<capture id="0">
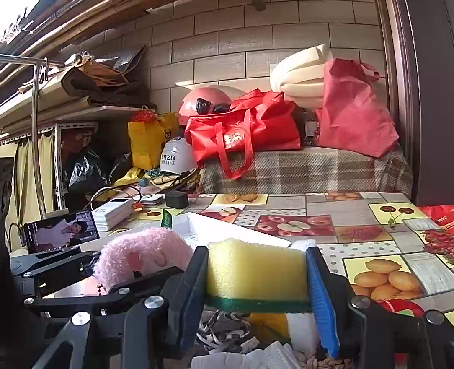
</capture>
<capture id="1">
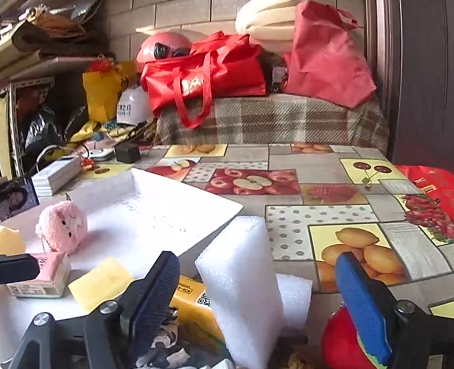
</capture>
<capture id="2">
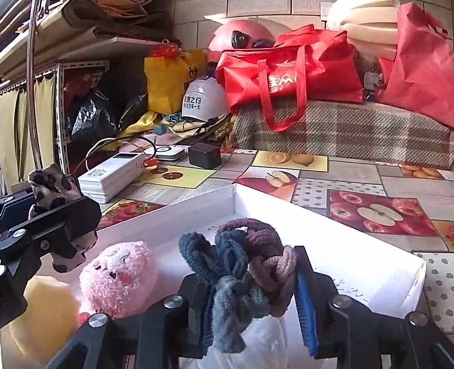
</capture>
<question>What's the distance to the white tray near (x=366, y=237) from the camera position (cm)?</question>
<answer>20.5</answer>
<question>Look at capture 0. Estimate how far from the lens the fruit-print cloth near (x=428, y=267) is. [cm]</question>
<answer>27.1</answer>
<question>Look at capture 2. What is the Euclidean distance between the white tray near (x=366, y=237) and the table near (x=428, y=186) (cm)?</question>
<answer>29.8</answer>
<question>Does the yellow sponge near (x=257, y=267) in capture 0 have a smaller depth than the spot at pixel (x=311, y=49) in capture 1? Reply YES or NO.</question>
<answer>YES</answer>
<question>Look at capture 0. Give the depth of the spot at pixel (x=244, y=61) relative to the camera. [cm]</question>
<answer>114.0</answer>
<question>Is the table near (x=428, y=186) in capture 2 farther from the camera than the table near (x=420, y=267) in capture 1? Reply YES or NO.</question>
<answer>YES</answer>
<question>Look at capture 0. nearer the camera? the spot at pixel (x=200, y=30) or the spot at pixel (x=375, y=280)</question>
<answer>spot at pixel (x=375, y=280)</answer>
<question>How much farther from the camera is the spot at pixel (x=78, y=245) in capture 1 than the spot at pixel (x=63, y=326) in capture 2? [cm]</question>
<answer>15.3</answer>
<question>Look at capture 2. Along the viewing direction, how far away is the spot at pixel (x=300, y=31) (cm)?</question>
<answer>63.7</answer>
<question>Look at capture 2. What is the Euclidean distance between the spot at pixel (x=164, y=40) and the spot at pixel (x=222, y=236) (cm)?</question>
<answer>99.8</answer>
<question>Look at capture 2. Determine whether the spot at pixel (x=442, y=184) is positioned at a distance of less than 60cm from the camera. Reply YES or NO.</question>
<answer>YES</answer>
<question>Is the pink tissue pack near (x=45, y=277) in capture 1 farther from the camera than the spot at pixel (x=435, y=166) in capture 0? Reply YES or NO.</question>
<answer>NO</answer>
